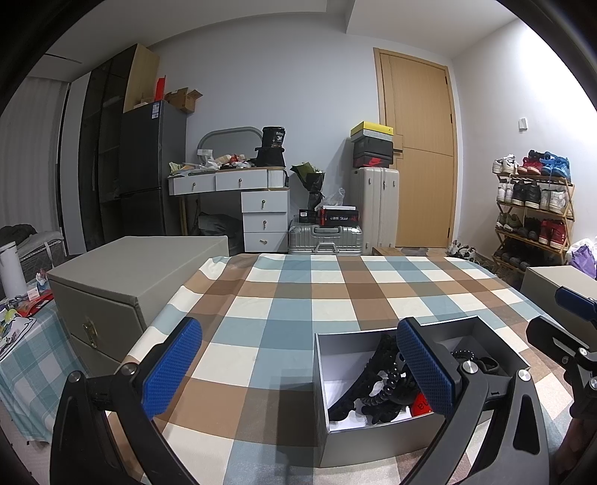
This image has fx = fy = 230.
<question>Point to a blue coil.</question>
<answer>There isn't a blue coil in this view.</answer>
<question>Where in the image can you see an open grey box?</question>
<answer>(377, 437)</answer>
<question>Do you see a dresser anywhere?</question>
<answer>yes</answer>
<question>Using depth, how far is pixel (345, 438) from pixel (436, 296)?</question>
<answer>Around 348 mm.</answer>
